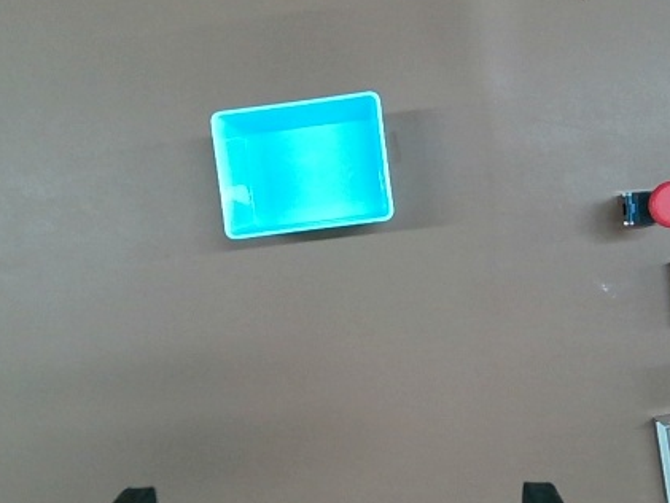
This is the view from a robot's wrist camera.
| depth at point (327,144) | 589 mm |
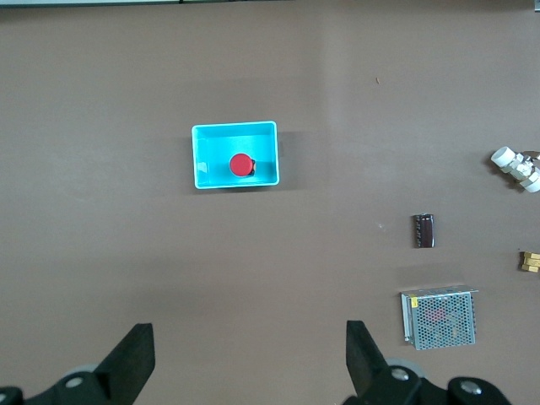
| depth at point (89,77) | 625 mm |
